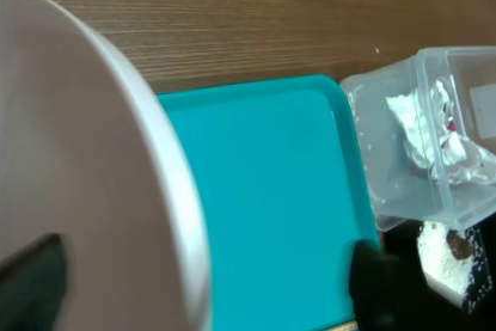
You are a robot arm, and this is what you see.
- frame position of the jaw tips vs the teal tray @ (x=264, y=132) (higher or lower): Lower.
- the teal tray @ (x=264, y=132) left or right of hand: Right.
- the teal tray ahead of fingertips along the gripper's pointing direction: 27.0 cm.
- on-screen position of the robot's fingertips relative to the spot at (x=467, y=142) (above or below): Below.
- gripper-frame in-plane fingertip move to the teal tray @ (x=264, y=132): Right 5.5 cm, then down 11.1 cm.
